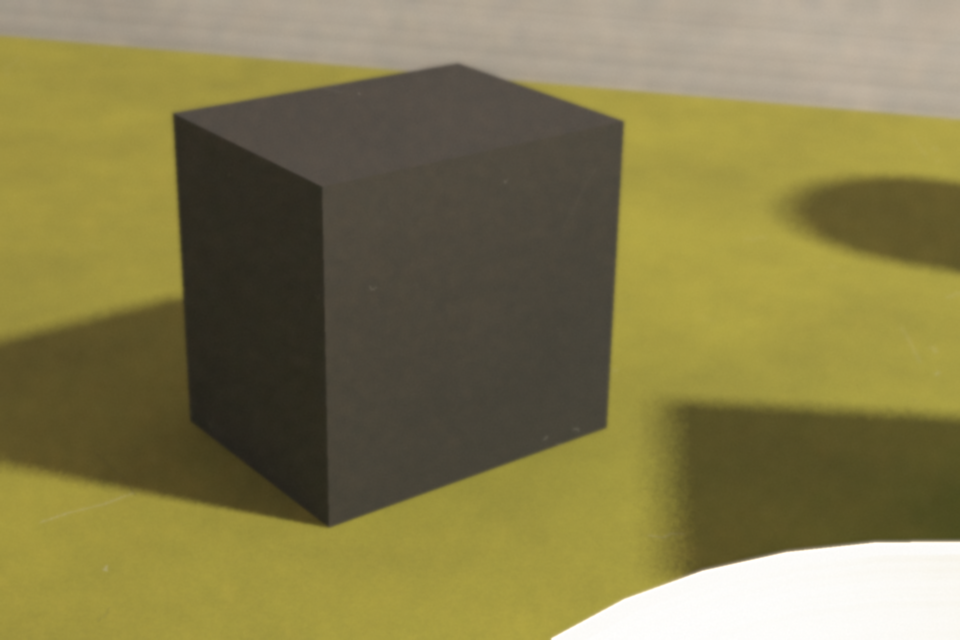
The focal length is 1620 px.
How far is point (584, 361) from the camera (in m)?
0.318
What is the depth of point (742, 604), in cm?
21.1
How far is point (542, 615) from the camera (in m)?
0.266
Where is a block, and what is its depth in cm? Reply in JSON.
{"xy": [396, 280], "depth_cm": 28.1}
